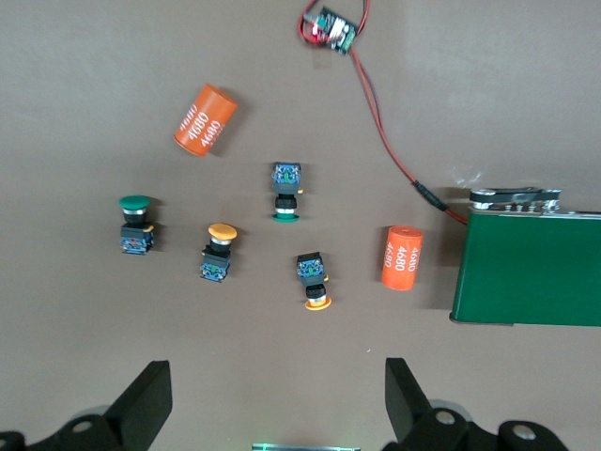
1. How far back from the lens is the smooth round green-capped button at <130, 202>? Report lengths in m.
0.489 m
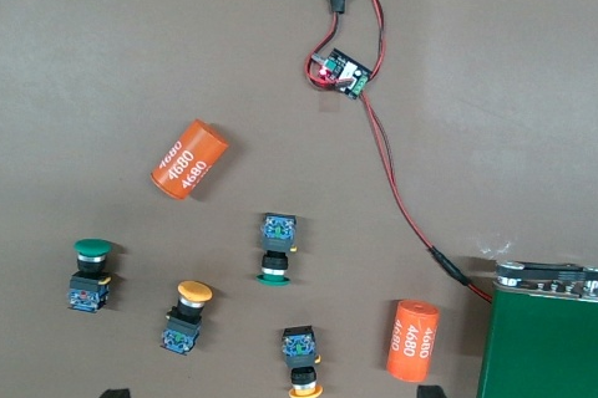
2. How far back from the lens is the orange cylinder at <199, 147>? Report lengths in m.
0.502 m
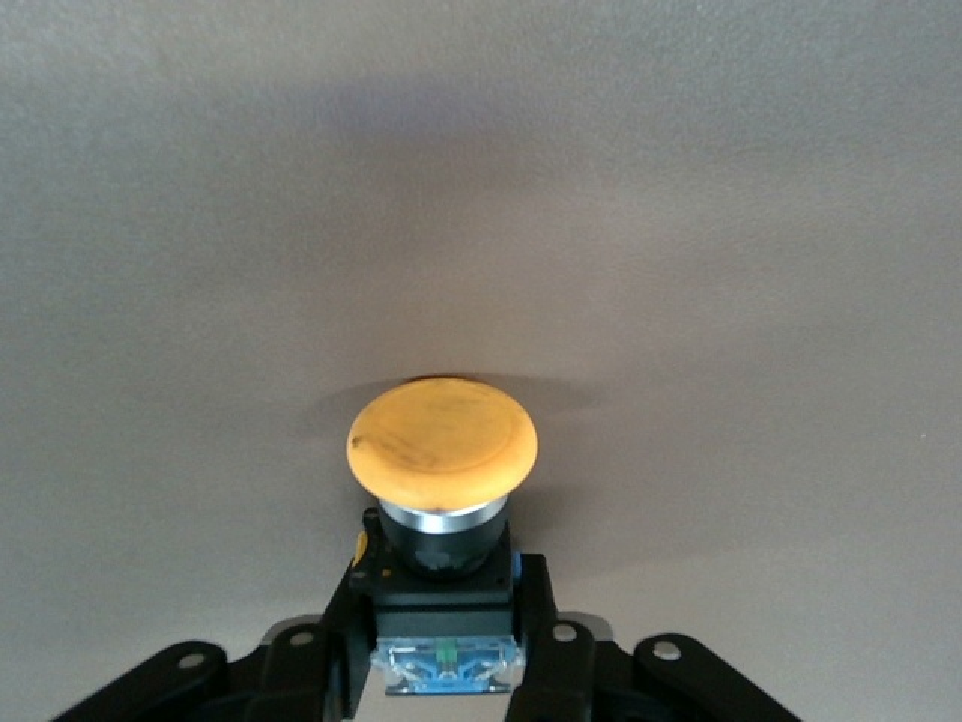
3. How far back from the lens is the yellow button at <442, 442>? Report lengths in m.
0.116 m
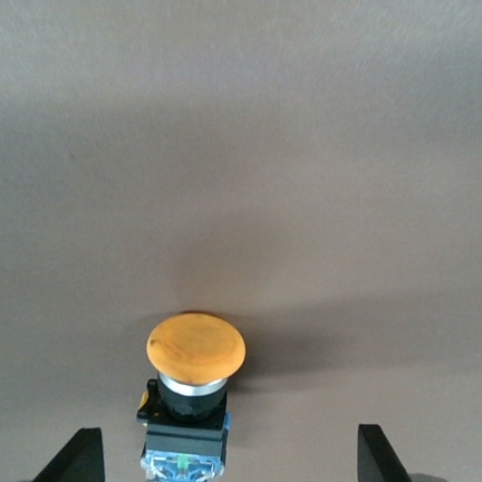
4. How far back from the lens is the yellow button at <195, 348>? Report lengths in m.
0.169 m
